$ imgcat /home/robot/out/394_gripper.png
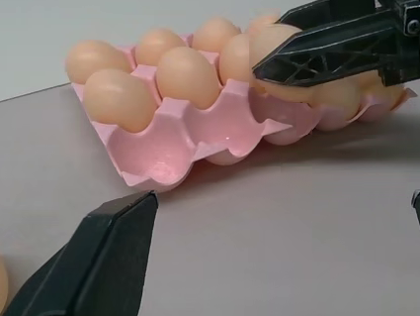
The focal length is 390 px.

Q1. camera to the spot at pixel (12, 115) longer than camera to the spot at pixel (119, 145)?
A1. yes

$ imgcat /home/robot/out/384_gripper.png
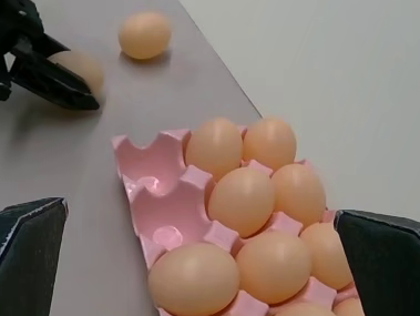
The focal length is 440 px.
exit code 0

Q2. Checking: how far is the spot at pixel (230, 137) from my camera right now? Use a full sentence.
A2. The range from the camera to the spot at pixel (230, 137) is 30.2 cm.

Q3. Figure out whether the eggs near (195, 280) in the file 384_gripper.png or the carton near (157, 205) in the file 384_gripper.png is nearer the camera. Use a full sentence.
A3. Measured from the camera, the closer of the carton near (157, 205) in the file 384_gripper.png and the eggs near (195, 280) in the file 384_gripper.png is the eggs.

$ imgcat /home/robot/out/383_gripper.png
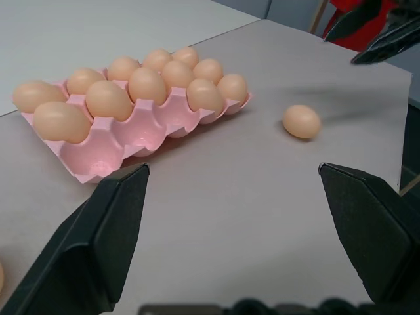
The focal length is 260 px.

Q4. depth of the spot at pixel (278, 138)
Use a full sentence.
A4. The z-distance from the camera to the spot at pixel (278, 138) is 31.2 cm.

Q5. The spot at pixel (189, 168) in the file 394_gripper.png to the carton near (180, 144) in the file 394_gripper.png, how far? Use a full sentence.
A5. As the crow flies, the spot at pixel (189, 168) in the file 394_gripper.png to the carton near (180, 144) in the file 394_gripper.png is 2.2 cm.

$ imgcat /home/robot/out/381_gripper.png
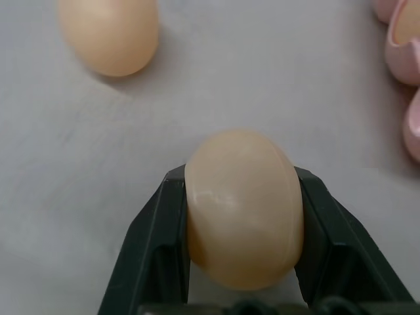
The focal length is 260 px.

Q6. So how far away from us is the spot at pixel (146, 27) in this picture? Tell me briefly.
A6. The spot at pixel (146, 27) sits 11.0 cm from the camera.

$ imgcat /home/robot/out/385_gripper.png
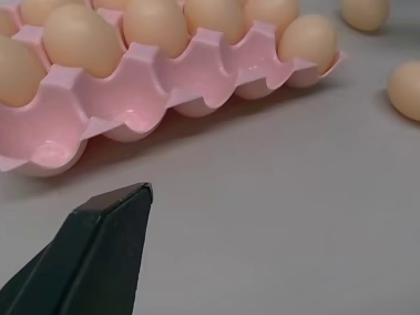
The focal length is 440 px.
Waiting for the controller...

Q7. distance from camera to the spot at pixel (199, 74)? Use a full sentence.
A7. The spot at pixel (199, 74) is at a depth of 27.9 cm.

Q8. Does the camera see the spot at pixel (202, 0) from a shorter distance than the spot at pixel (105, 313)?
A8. no

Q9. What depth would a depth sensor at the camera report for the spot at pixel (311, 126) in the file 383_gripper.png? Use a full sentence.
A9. The camera sees the spot at pixel (311, 126) in the file 383_gripper.png at a depth of 30.9 cm.

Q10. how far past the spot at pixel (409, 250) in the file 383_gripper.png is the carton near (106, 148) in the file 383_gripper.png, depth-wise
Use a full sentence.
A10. The carton near (106, 148) in the file 383_gripper.png is more remote from the camera than the spot at pixel (409, 250) in the file 383_gripper.png by 17.5 cm.

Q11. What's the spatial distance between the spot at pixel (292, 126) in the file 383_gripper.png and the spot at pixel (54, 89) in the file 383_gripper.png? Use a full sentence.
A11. The distance from the spot at pixel (292, 126) in the file 383_gripper.png to the spot at pixel (54, 89) in the file 383_gripper.png is 26.4 cm.

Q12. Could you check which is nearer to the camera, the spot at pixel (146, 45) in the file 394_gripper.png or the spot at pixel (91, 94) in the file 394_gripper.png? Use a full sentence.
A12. Of the spot at pixel (146, 45) in the file 394_gripper.png and the spot at pixel (91, 94) in the file 394_gripper.png, the lower depth value goes to the spot at pixel (91, 94) in the file 394_gripper.png.

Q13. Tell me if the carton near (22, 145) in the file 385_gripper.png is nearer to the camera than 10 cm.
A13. no

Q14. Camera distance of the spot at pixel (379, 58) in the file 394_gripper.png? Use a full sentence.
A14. The spot at pixel (379, 58) in the file 394_gripper.png lies at roughly 20.1 cm from the camera.

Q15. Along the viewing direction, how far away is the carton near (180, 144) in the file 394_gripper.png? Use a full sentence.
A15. The carton near (180, 144) in the file 394_gripper.png has a depth from the camera of 24.7 cm.

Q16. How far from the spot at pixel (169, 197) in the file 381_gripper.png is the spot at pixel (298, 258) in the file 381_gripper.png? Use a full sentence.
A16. The 3D distance between the spot at pixel (298, 258) in the file 381_gripper.png and the spot at pixel (169, 197) in the file 381_gripper.png comes to 4.0 cm.

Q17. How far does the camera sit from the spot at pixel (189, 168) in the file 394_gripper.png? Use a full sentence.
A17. Measured from the camera, the spot at pixel (189, 168) in the file 394_gripper.png is 23.2 cm away.

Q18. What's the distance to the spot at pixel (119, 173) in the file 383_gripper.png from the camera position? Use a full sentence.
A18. The spot at pixel (119, 173) in the file 383_gripper.png appears at a camera distance of 8.5 cm.

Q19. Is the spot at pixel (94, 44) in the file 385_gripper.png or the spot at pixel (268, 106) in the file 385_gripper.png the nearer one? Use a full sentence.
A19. Comparing how far the spot at pixel (94, 44) in the file 385_gripper.png and the spot at pixel (268, 106) in the file 385_gripper.png are from the camera, the nearer is the spot at pixel (94, 44) in the file 385_gripper.png.

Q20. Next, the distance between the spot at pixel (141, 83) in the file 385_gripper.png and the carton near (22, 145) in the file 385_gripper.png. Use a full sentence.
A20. The distance separating the spot at pixel (141, 83) in the file 385_gripper.png and the carton near (22, 145) in the file 385_gripper.png is roughly 7.2 cm.

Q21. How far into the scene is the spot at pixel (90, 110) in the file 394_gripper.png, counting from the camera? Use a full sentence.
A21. In camera coordinates, the spot at pixel (90, 110) in the file 394_gripper.png has a depth of 24.9 cm.

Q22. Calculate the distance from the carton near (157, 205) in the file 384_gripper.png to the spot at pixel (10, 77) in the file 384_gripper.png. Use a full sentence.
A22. The estimated distance from the spot at pixel (10, 77) in the file 384_gripper.png to the carton near (157, 205) in the file 384_gripper.png is 13.9 cm.

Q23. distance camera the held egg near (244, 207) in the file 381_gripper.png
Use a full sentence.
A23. Measured from the camera, the held egg near (244, 207) in the file 381_gripper.png is 6.8 cm away.

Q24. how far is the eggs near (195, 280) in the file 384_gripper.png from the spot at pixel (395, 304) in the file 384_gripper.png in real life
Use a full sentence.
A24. The Euclidean distance from the spot at pixel (395, 304) in the file 384_gripper.png to the eggs near (195, 280) in the file 384_gripper.png measures 13.7 cm.

